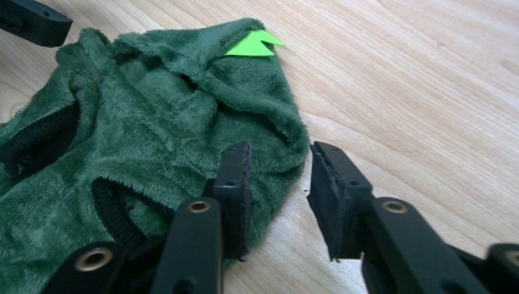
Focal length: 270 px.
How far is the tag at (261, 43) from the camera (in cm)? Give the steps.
Actual span ~ 3.1 cm
Opposite edges: (236, 43), (283, 43)
Span in pixels = 283 - 236 = 47 px
Distance = focal length * actual span / span in pixels = 270 * 3.1 / 47 = 17.8 cm
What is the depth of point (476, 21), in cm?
17.7
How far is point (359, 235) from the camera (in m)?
0.072
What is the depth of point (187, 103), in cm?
14.5
